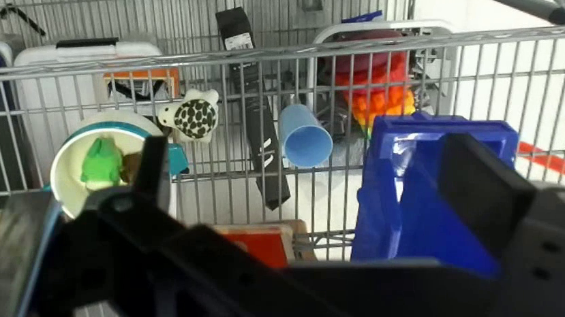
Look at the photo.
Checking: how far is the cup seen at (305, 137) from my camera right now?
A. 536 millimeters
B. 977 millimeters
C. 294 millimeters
A.
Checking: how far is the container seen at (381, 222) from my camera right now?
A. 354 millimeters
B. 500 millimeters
B.
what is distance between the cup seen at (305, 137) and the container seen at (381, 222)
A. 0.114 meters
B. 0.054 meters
A.
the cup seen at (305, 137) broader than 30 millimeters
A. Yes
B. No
A.
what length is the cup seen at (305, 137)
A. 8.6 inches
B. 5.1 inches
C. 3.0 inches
C.
